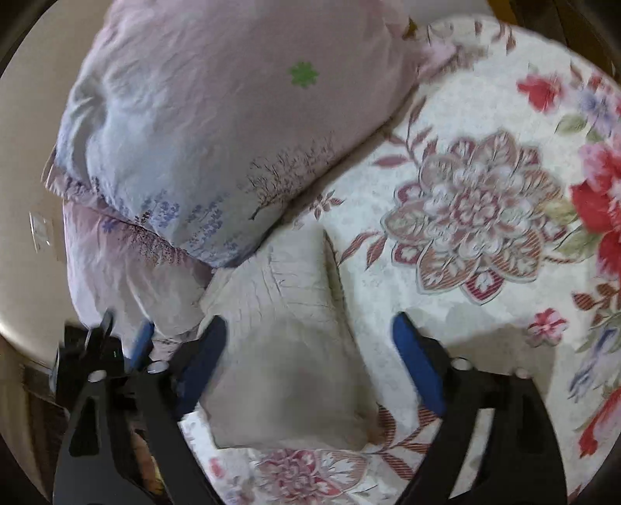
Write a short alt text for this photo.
Robot grippers near a folded cloth on a bed
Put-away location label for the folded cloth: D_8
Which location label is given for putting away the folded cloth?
D_8
Estimate how far from the lens pixel (x=413, y=217) is. Report lengths in cm. Answer in JSON.
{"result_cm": 17.7}
Pixel (x=470, y=126) is how far from the camera? Report lengths in cm. Answer in JSON.
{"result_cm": 15.0}
Let me know the depth of pixel (x=283, y=198). Report lengths in cm. Answer in JSON.
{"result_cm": 27.6}
The floral bedspread at (x=466, y=202) is how far from the camera? Report lengths in cm. Answer in JSON.
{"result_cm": 14.6}
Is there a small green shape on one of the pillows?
Yes, the upper pillow has a small green shape on it.
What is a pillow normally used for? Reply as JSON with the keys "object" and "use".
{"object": "pillow", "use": "supporting the head while sleeping or resting"}
